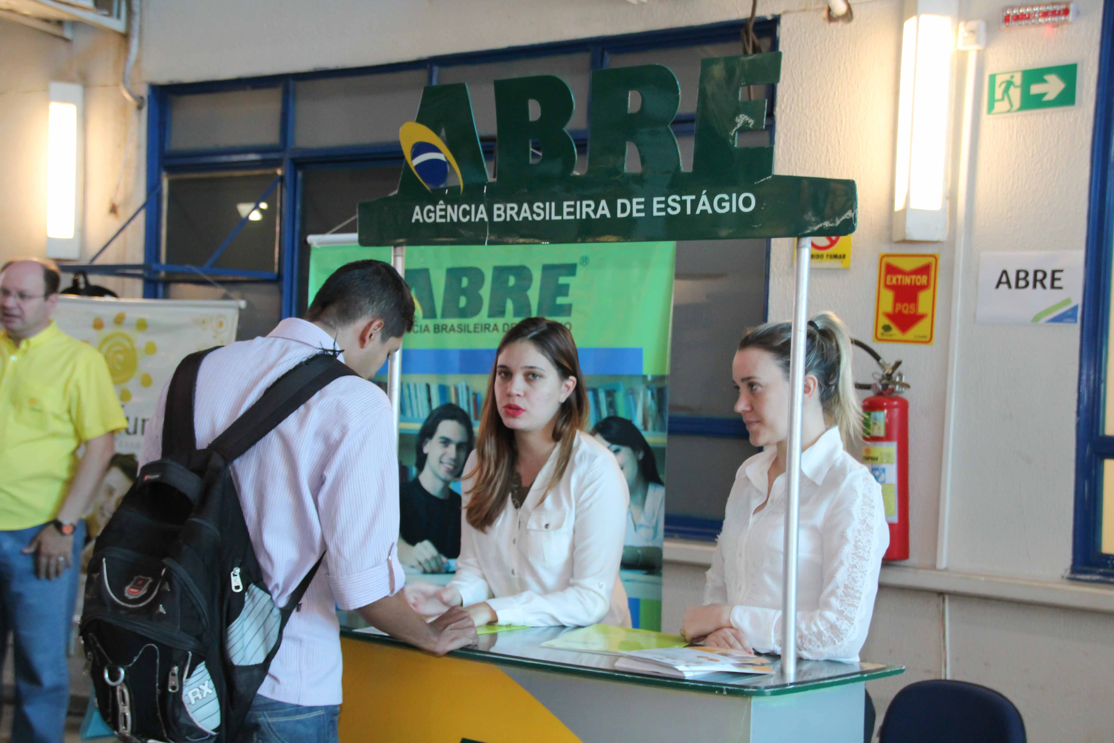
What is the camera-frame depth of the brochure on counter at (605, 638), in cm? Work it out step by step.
Edges: (561, 633), (684, 646)
Actual span across the line of sight ≈ 25.7 cm
Span in the image = sqrt((684 - 561)^2 + (646 - 633)^2) = 124 px
Focal length ≈ 930 px
Depth = focal length * actual span / span in the image = 930 * 25.7 / 124 = 192.8 cm
